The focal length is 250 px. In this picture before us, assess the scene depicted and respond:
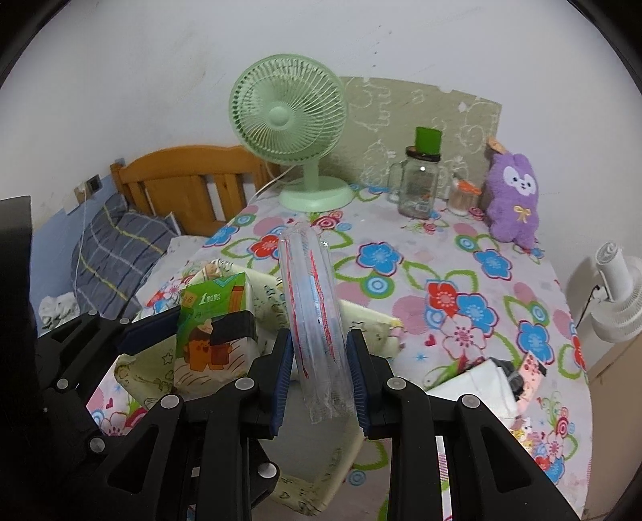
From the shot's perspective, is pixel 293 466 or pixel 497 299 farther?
pixel 497 299

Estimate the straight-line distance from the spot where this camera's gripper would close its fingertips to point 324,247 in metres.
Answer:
0.052

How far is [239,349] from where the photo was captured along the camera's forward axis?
0.124 m

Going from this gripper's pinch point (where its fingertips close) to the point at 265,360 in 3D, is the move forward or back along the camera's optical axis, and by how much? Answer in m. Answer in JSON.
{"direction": "back", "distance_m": 0.034}

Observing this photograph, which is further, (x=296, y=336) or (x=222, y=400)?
(x=296, y=336)

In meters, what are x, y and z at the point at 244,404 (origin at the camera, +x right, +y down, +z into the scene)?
(-0.025, 0.043, 0.071)

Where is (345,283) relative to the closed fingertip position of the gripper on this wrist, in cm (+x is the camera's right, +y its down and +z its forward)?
(3.7, -2.4, 22.0)

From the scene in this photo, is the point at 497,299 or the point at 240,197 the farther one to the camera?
the point at 240,197

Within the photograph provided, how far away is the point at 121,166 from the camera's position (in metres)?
0.837

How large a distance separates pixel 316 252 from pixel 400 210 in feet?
1.348

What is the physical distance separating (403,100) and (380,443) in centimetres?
62.0

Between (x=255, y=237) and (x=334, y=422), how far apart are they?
0.348m

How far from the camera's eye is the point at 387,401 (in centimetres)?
7.4

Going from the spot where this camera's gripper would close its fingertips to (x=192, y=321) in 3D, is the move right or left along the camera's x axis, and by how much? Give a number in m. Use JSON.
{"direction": "left", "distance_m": 0.079}

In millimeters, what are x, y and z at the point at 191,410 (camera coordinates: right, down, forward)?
(-44, 46, 67)

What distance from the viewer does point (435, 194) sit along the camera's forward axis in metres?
0.436

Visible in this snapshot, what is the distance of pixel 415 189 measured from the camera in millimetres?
433

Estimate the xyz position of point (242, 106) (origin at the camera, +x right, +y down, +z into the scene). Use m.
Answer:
(-0.133, -0.294, 0.343)

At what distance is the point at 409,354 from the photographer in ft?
0.850

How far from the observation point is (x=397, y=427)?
65 mm

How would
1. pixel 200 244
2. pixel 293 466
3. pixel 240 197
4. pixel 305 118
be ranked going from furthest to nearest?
pixel 240 197 → pixel 200 244 → pixel 305 118 → pixel 293 466

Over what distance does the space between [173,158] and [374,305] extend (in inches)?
32.70

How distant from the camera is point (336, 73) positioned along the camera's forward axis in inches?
17.10

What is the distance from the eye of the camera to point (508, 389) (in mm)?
159

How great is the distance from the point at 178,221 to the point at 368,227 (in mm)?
825

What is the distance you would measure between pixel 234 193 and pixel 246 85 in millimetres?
439

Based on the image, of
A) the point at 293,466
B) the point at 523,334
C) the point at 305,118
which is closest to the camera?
the point at 293,466
